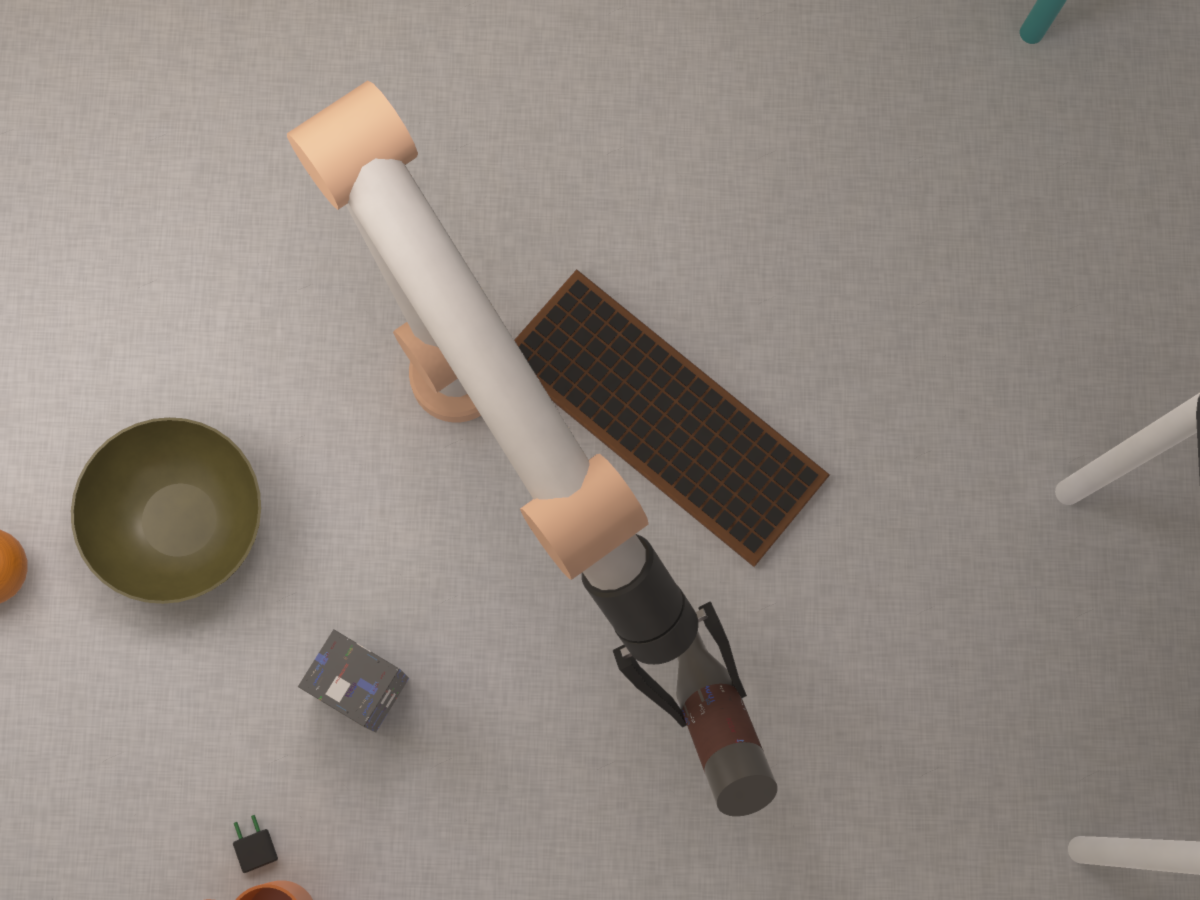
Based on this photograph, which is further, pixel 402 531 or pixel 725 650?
pixel 402 531

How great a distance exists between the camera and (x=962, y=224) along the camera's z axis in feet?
6.46

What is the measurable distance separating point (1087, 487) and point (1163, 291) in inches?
11.34

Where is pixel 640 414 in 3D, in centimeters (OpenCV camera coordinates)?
(4.4, -3.8, 189.9)

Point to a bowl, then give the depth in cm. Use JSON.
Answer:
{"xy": [166, 510], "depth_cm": 187.2}

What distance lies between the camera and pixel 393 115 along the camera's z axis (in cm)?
146.7

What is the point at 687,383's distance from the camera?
1.90 meters

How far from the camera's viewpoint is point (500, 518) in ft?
6.18

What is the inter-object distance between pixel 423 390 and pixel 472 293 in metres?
0.40

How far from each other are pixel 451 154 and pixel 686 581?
1.793 ft

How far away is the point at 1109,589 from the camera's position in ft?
6.20

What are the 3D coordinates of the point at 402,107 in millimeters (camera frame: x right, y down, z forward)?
(-223, -386, 1977)

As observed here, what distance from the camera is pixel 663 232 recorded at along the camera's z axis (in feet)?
6.42

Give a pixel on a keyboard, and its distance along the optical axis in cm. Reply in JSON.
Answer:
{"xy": [668, 418], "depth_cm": 189.9}

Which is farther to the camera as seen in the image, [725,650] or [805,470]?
[805,470]

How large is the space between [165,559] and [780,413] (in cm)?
67.9

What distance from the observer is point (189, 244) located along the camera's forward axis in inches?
76.23

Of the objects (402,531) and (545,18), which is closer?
(402,531)

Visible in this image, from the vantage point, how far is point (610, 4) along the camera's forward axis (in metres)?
2.01
